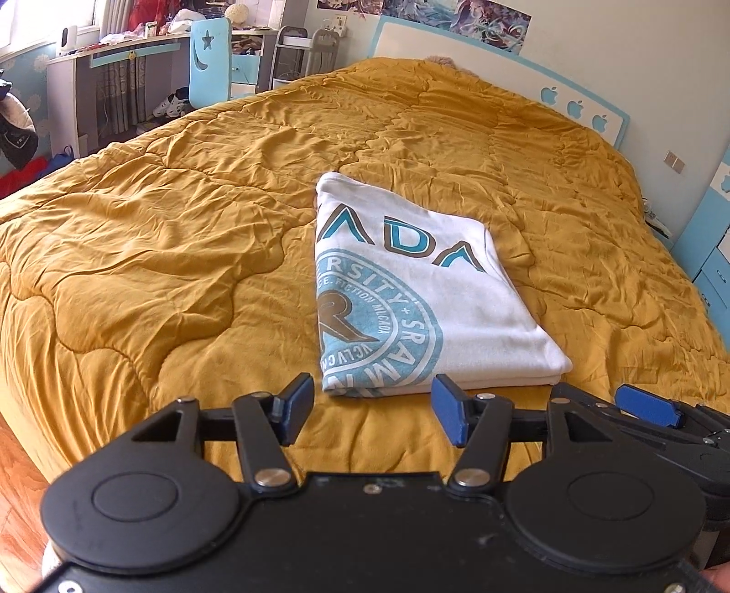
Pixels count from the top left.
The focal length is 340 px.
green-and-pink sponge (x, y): not in frame
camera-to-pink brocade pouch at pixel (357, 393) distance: not found
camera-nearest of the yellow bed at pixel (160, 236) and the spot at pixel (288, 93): the yellow bed at pixel (160, 236)
